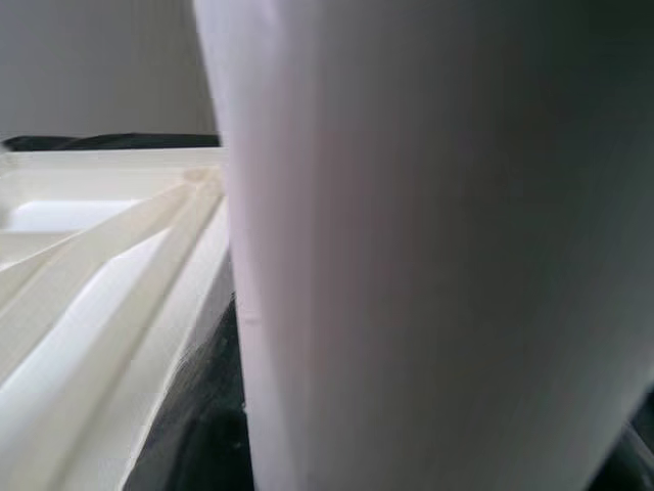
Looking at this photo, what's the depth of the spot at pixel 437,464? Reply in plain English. Measured from the camera, the spot at pixel 437,464 is 69 mm away.
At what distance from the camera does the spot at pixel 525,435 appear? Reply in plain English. The spot at pixel 525,435 sits 67 mm from the camera.
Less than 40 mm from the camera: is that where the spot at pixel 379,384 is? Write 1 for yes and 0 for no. 0
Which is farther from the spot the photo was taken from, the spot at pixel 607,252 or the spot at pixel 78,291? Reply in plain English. Looking at the spot at pixel 607,252 and the spot at pixel 78,291, the one further back is the spot at pixel 78,291.
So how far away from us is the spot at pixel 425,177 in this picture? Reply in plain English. The spot at pixel 425,177 is at a depth of 50 mm.
